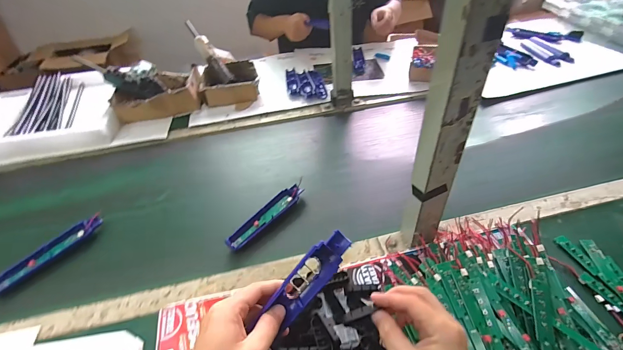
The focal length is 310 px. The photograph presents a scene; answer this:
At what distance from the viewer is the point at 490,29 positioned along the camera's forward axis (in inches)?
10.64

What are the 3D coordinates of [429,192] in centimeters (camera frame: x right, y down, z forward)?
(15.9, 2.3, 41.0)

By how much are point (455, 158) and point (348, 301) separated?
24.0cm

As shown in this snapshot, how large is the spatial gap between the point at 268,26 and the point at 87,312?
3.378 ft

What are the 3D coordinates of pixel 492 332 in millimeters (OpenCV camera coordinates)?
(212, 184, 359)

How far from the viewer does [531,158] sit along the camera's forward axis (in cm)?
65.9

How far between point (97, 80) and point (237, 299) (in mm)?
1060

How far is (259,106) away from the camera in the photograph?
87.3cm

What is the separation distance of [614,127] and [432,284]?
555mm

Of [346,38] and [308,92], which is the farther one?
[308,92]

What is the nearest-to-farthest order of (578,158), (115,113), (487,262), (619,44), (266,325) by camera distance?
1. (266,325)
2. (487,262)
3. (578,158)
4. (115,113)
5. (619,44)

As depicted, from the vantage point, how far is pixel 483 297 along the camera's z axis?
381 millimetres

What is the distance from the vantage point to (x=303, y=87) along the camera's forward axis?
0.904m

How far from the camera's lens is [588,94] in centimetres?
78.7

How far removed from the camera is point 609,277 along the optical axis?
441 millimetres

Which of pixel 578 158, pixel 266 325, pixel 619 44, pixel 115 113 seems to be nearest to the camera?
pixel 266 325

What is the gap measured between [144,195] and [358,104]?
1.861 feet

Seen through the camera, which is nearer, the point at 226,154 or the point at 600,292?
the point at 600,292

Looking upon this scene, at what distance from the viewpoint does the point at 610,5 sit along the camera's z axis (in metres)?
1.328

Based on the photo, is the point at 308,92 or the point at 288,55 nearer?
the point at 308,92

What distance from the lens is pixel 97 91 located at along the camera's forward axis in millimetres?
987

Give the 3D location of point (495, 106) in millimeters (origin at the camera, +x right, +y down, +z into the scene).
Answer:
(507, -189, 831)

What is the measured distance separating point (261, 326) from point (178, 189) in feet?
1.505
